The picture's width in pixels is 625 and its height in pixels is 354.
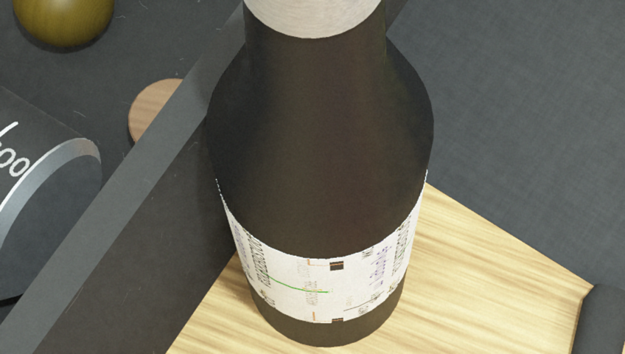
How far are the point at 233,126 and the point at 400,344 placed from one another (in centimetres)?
16.7

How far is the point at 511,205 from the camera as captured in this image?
0.424 metres

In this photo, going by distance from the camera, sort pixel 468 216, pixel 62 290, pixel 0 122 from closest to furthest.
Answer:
pixel 62 290
pixel 0 122
pixel 468 216

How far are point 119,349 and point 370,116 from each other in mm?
144

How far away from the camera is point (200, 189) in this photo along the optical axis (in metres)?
0.341

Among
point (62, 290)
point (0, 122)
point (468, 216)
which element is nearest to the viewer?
point (62, 290)

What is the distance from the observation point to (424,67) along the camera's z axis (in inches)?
17.54

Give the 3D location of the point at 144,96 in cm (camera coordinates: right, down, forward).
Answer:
(-6.4, -3.1, 41.8)

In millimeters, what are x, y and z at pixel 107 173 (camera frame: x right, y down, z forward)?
(-80, -1, 429)

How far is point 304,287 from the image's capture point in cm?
32.8

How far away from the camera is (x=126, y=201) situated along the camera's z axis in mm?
300

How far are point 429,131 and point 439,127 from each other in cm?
15.5

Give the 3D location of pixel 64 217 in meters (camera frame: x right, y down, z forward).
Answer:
(-0.089, 0.014, 0.393)

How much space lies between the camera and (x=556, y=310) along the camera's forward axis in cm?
40.9

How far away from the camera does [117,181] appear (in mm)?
302

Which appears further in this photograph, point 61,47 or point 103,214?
point 61,47

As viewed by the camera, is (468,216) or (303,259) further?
(468,216)

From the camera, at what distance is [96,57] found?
447mm

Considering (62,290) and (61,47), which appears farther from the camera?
(61,47)

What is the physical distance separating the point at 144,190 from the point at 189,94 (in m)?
0.031

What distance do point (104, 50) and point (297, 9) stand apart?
26.1 cm

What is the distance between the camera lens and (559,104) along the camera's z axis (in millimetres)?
438

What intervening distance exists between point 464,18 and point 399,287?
128 millimetres
